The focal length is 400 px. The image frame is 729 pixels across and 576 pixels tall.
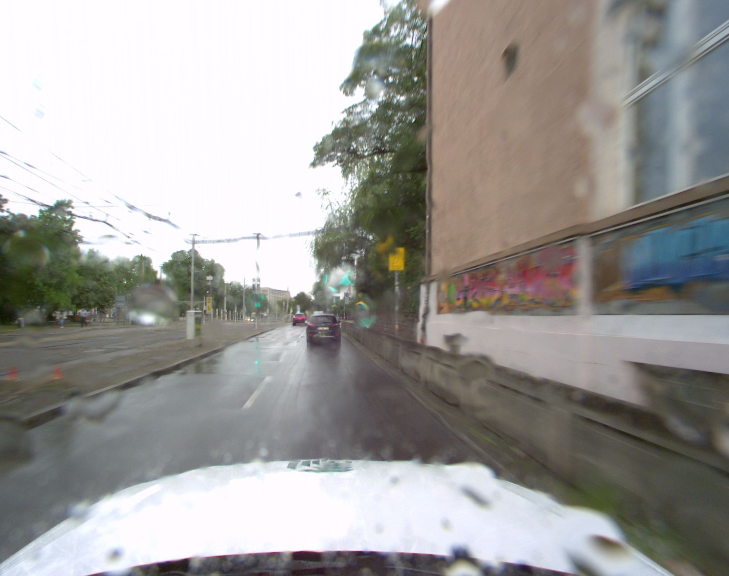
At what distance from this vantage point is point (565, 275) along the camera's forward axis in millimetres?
6949

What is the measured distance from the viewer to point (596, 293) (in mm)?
6439

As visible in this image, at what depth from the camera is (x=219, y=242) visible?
25577 millimetres

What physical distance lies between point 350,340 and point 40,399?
15.6 m

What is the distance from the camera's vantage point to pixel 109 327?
4542 cm

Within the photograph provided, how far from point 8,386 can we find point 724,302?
37.4 ft

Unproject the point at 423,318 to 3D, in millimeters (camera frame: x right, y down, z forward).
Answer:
(2090, 1135, 15035)

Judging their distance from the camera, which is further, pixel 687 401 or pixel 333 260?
pixel 333 260

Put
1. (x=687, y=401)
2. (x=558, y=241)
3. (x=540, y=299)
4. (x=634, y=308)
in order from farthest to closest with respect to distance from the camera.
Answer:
1. (x=540, y=299)
2. (x=558, y=241)
3. (x=634, y=308)
4. (x=687, y=401)

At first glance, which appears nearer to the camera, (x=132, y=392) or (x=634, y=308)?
(x=634, y=308)

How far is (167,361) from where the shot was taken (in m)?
11.4

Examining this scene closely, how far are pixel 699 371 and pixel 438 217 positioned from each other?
10.1 m

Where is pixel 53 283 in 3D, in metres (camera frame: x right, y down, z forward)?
(-31.30, -0.53, 36.20)

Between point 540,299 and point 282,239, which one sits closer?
point 540,299

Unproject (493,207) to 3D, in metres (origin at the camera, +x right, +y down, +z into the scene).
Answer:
(2.99, -1.87, 10.03)

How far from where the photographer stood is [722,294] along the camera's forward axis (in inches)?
181

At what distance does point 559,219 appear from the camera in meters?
7.40

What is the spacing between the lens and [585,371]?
21.4 feet

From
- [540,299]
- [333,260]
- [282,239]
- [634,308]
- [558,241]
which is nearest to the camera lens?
[634,308]

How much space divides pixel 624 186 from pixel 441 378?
3.95m

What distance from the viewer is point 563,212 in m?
7.28

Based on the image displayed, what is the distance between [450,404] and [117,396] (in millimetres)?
6132

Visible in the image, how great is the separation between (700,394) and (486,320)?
201 inches
